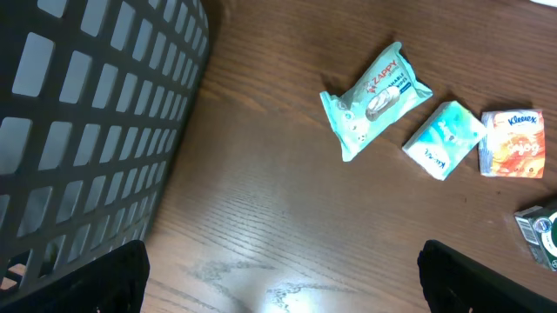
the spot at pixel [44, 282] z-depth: 16.8 cm
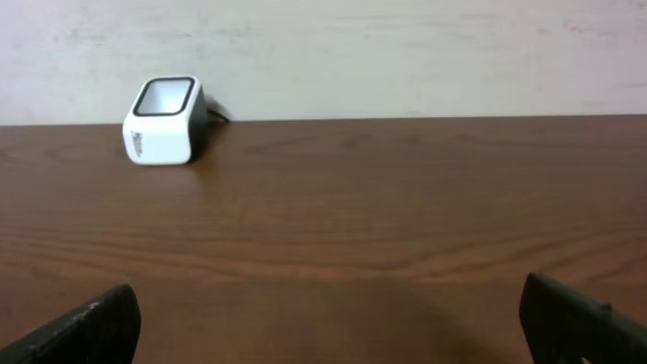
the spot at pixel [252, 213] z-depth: 40.2 cm
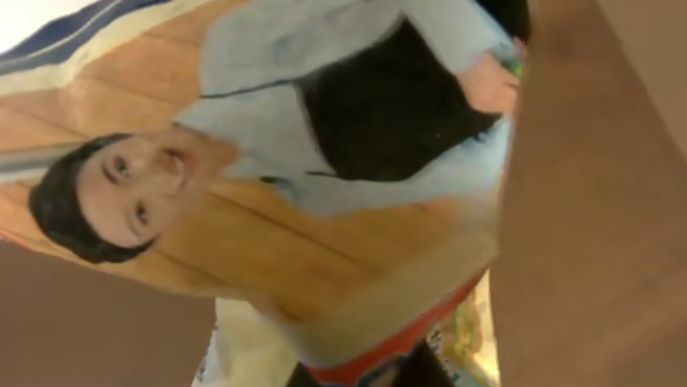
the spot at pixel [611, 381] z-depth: 29.4 cm
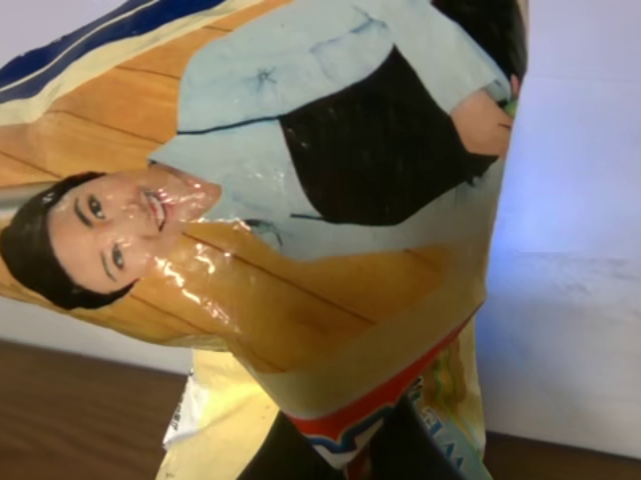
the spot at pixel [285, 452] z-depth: 6.1 cm
